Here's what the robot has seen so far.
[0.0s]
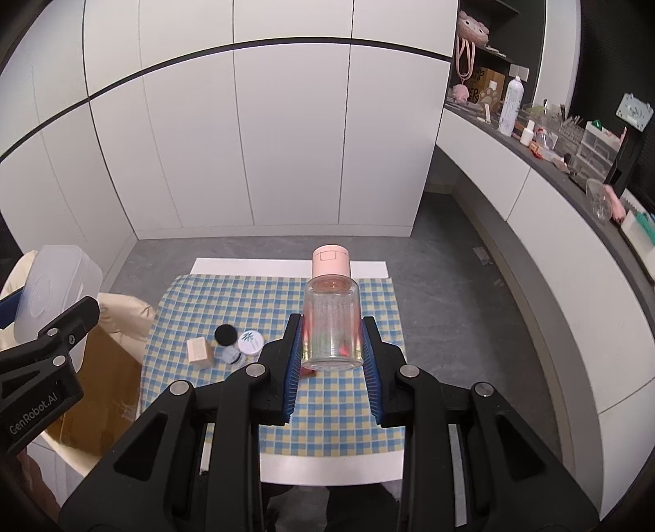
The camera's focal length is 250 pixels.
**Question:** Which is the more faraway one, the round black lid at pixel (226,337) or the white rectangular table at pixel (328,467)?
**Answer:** The round black lid

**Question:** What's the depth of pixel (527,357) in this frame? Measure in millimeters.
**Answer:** 913 mm

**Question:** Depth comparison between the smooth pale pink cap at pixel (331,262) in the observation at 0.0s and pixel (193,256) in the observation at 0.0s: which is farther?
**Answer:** Pixel (193,256) in the observation at 0.0s

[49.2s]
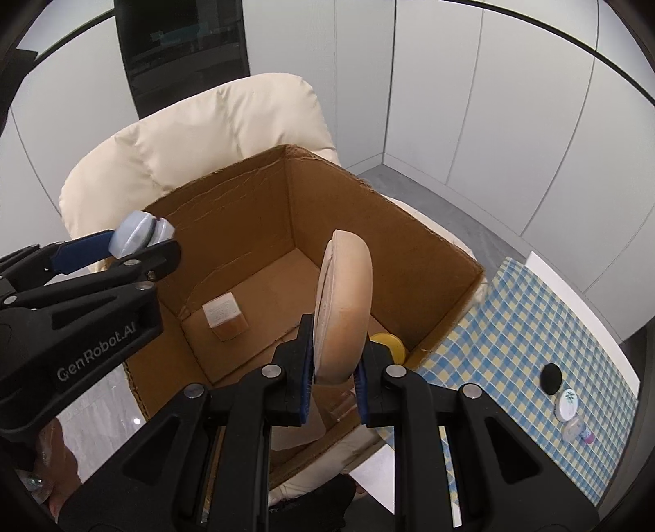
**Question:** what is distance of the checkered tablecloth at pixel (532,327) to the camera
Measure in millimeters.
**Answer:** 323 mm

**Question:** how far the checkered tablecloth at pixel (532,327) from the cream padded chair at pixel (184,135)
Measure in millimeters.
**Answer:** 680 mm

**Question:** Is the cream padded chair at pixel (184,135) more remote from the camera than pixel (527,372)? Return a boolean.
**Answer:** True

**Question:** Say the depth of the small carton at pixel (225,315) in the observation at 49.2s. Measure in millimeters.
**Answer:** 334 mm

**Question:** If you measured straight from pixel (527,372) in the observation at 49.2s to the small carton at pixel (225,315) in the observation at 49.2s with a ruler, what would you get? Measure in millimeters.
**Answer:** 477 mm

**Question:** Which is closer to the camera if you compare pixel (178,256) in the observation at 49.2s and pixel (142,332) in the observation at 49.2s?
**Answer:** Pixel (142,332) in the observation at 49.2s

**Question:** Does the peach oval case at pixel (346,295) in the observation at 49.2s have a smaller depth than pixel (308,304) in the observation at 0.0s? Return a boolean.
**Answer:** True

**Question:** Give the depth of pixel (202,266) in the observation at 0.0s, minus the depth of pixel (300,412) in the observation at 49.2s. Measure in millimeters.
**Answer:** 597 mm

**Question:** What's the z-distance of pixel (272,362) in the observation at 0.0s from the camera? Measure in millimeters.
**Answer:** 83 mm

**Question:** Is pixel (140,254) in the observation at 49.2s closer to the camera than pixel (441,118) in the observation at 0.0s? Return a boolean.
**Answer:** True

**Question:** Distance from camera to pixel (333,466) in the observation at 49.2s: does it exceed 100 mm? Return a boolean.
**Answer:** True

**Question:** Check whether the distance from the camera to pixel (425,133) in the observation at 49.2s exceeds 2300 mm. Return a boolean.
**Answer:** False

